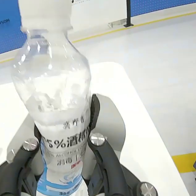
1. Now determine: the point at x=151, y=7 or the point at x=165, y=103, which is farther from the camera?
The point at x=151, y=7.
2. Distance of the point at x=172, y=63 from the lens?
5.3 ft.
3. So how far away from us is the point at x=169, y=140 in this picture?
3.1 ft.
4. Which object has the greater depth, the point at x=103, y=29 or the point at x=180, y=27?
The point at x=103, y=29.
